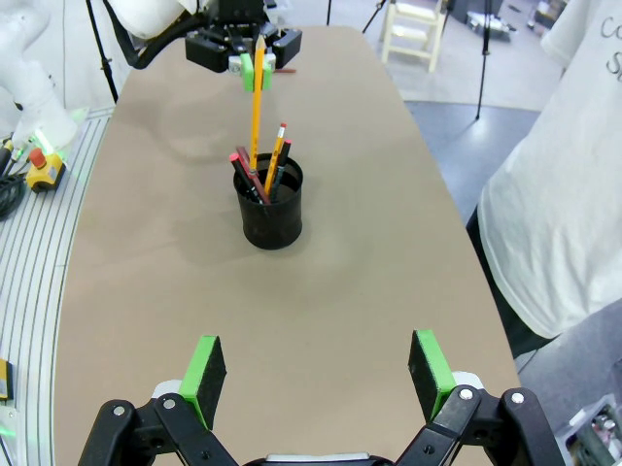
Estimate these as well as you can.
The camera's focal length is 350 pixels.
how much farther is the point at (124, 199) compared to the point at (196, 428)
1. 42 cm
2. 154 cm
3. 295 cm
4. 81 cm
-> 1. 42 cm
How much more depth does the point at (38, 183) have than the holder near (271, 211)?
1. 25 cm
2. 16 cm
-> 1. 25 cm
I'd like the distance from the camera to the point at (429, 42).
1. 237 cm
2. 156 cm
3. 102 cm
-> 1. 237 cm
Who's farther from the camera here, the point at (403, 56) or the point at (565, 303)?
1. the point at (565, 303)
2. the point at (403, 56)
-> 2. the point at (403, 56)
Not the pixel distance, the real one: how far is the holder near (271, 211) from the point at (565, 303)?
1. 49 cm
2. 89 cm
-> 1. 49 cm
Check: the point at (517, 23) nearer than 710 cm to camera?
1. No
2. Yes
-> 2. Yes
